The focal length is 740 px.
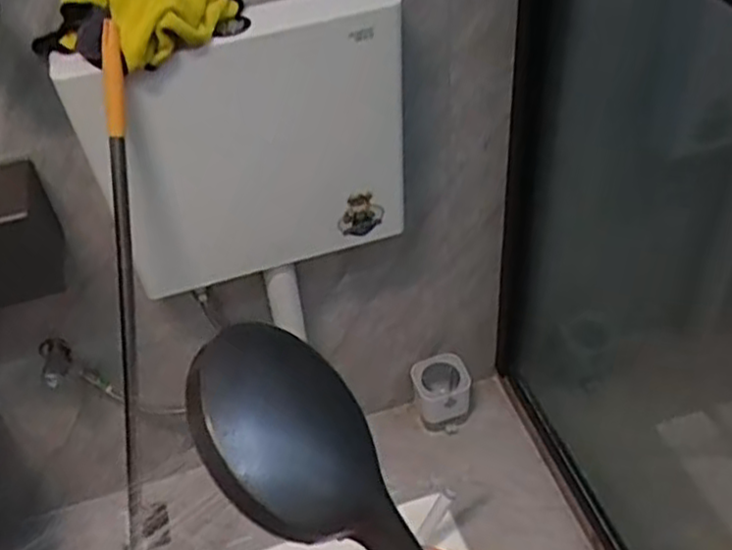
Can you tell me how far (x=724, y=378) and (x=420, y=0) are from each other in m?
1.064

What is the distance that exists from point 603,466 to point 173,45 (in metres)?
1.056

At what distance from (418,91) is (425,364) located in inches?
24.35

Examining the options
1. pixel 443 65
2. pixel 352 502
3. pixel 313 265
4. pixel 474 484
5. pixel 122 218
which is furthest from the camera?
pixel 474 484

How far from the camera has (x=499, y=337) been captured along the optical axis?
4.924ft

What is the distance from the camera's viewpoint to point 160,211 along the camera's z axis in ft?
3.313

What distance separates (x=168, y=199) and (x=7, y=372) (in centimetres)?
44.1

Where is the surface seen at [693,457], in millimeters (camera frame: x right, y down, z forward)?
(613, 342, 1402)

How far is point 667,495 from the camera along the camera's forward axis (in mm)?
1385

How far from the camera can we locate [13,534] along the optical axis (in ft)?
4.231

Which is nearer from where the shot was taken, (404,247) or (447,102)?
(447,102)

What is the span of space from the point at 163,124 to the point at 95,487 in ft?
2.627

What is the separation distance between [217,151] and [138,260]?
22.5 centimetres

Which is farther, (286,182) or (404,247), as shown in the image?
(404,247)

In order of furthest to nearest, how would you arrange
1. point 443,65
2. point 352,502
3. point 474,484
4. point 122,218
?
point 474,484
point 443,65
point 122,218
point 352,502

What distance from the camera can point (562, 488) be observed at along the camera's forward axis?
139.9 centimetres

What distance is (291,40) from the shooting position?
885mm

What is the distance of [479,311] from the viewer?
1445mm

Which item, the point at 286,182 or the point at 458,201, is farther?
the point at 458,201

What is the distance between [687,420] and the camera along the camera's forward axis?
1.415 m

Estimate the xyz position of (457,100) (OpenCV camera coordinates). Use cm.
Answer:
(12.9, -24.6, 105.0)

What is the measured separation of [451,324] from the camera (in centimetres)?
143.8

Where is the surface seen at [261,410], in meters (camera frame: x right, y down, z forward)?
(-0.057, 0.073, 0.399)
